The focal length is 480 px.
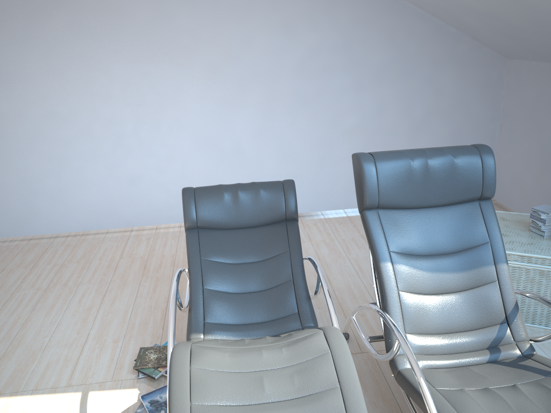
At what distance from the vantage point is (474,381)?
2049 mm

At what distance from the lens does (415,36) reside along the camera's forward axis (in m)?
4.58

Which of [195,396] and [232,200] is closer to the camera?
[195,396]

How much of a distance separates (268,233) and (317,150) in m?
2.05

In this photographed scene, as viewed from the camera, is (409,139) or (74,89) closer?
(74,89)

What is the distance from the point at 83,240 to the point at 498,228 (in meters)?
3.81

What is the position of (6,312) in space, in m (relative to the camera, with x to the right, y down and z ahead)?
(-2.00, 0.78, 3.54)

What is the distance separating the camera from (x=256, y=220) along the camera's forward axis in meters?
3.03

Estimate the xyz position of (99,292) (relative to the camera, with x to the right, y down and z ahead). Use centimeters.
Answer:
(-138, 68, 376)

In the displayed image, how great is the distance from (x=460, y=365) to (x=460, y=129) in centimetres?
329

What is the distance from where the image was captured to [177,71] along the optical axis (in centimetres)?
443

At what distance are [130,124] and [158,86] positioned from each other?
17.8 inches

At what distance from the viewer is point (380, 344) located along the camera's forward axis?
9.81 feet

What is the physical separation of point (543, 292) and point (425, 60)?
2588 millimetres

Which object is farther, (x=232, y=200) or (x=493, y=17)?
(x=493, y=17)

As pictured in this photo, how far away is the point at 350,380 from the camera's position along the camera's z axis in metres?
1.68

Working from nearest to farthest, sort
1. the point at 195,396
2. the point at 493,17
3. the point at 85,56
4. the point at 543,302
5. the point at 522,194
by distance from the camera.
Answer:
the point at 195,396 → the point at 543,302 → the point at 493,17 → the point at 85,56 → the point at 522,194

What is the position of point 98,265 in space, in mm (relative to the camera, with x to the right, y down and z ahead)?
(-1560, 518, 4198)

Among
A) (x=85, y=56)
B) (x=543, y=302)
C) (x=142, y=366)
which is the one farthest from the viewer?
(x=85, y=56)

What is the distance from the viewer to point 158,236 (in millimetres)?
4745

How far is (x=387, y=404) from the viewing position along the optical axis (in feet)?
8.27

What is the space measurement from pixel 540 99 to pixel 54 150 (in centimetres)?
452

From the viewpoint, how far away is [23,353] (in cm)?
307
